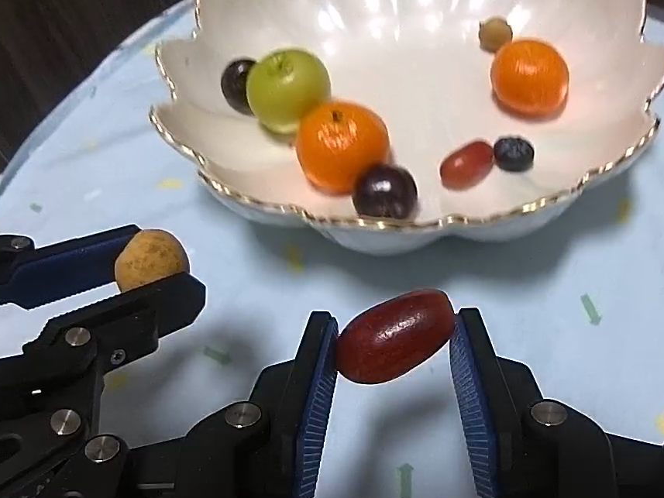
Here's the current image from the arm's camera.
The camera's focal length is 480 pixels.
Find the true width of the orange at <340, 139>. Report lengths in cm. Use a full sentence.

In reality, the orange at <340, 139> is 4.6cm wide.

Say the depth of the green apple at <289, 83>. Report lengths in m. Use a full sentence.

The green apple at <289, 83> appears at a camera distance of 0.248m.

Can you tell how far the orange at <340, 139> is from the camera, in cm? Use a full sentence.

The camera sees the orange at <340, 139> at a depth of 22.7cm.

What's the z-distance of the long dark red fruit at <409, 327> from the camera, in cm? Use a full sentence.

Along the camera's viewing axis, the long dark red fruit at <409, 327> is 11.2cm out.

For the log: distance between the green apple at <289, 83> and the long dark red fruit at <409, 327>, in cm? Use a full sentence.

Between the green apple at <289, 83> and the long dark red fruit at <409, 327>, the distance is 17.6cm.

